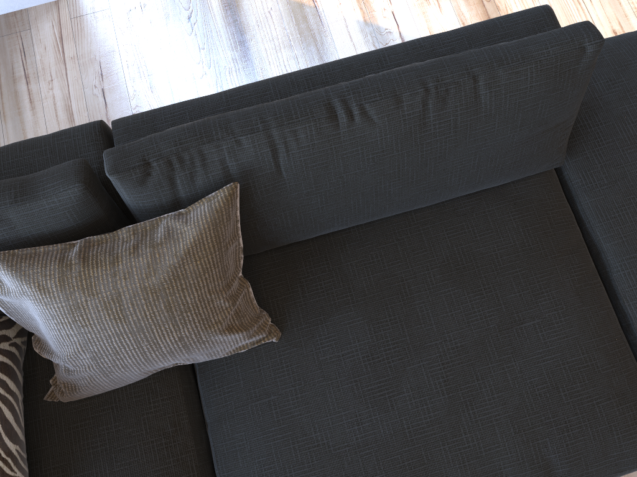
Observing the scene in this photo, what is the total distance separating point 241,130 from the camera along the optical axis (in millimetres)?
1003

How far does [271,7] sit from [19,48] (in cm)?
87

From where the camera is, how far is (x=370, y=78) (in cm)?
103

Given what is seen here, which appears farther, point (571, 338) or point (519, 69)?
point (571, 338)

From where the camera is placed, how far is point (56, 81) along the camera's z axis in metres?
1.83

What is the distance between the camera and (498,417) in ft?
3.73

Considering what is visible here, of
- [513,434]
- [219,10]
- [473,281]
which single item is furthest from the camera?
[219,10]

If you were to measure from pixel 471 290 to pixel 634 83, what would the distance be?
671mm

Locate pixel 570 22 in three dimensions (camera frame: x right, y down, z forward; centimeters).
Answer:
(83, -74, 182)

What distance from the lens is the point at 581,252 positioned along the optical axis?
4.13 feet

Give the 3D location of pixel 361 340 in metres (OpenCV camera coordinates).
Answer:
(0.09, 0.20, 1.19)

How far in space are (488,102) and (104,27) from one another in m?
1.43

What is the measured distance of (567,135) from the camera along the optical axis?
47.6 inches

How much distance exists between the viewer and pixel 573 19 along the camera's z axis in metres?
1.83

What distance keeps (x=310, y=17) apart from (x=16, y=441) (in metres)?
1.51

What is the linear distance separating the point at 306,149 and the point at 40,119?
1194 millimetres

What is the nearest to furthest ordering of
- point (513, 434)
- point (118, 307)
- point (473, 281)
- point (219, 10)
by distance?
point (118, 307) → point (513, 434) → point (473, 281) → point (219, 10)

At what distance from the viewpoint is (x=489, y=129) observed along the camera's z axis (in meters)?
1.08

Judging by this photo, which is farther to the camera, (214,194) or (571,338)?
(571,338)

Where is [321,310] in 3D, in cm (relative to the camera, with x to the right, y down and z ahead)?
(1, 14, 122)

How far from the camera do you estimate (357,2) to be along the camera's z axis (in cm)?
188

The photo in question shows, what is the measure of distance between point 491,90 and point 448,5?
0.98m

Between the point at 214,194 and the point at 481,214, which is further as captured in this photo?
the point at 481,214
